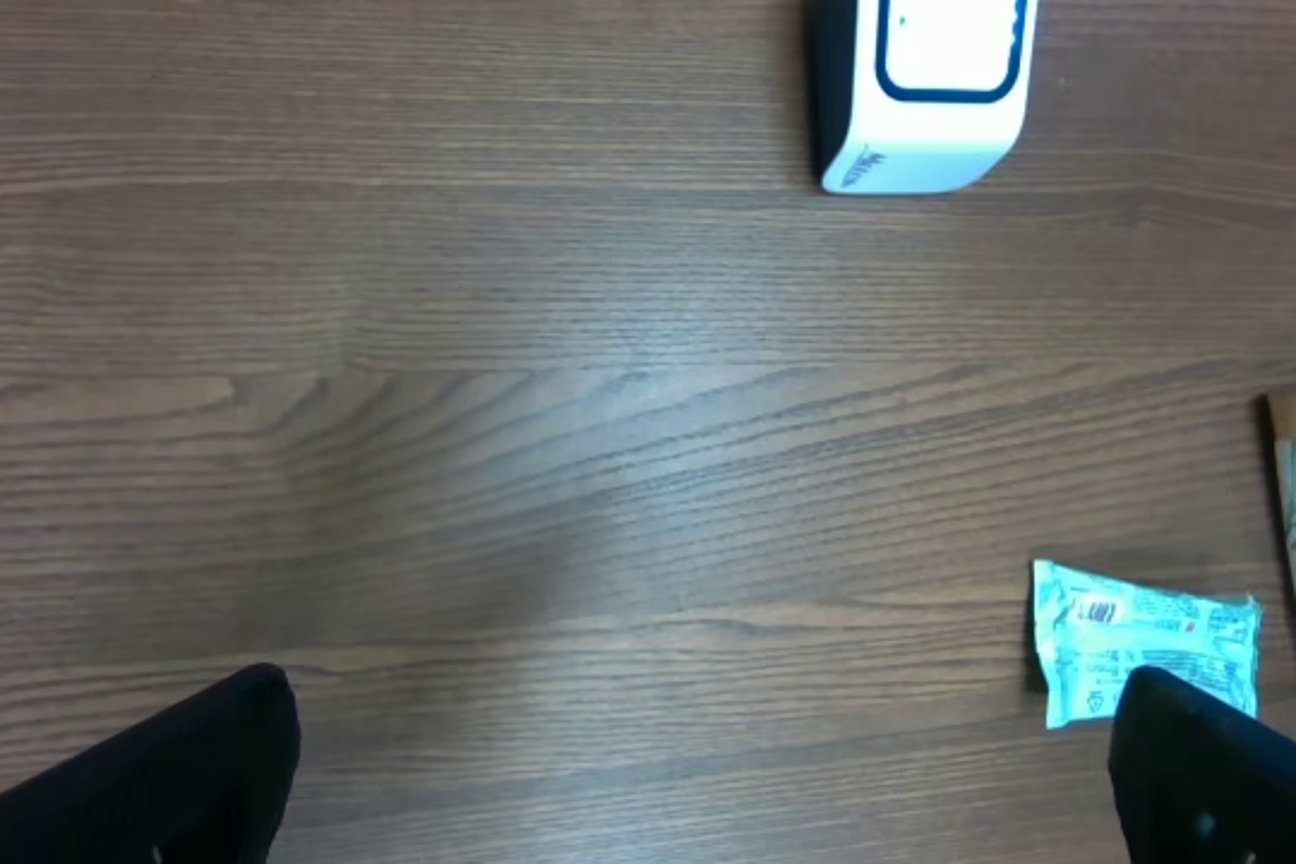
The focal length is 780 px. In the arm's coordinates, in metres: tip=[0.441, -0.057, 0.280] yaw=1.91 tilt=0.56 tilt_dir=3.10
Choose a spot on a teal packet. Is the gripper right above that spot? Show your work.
Teal packet: at (1117, 625)
Spot straight below the gripper: (554, 538)
Offset right in the image ≈ 0.292 m
Offset up in the image ≈ -0.046 m
Image right, in the arm's axes = (cos(yaw), sin(yaw)) = (cos(1.91), sin(1.91)) = (-0.333, 0.943)
Image up, in the arm's axes = (-sin(yaw), cos(yaw)) = (-0.943, -0.333)
Move = offset right × image right + offset up × image up = 0.292 × (-0.333, 0.943) + (-0.046) × (-0.943, -0.333) = (-0.054, 0.291) m
Target = tip + move = (0.441, -0.057) + (-0.054, 0.291) = (0.387, 0.234) m
Distance to move = √((-0.054)² + 0.291²) = 0.296 m
Lined up (within 0.02 m)? 0.296 ≥ 0.02, so no
